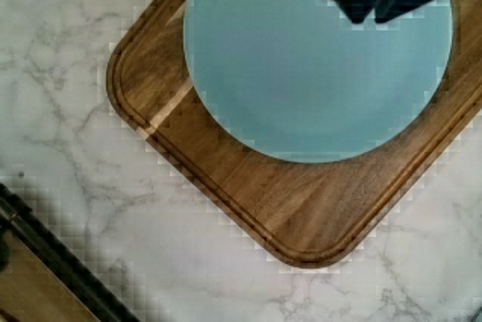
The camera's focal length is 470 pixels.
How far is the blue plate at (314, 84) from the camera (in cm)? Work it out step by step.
Physical span ≈ 24.4 cm
Edge pixels: (183, 33), (430, 95)
Apparent span = √((430 - 183)² + (95 - 33)²) = 255 px
Depth = focal length × physical span / apparent span = 470 × 24.4 / 255 = 45.0 cm
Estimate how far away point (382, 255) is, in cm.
45.9
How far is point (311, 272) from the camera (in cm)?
46.3
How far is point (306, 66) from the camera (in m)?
0.459
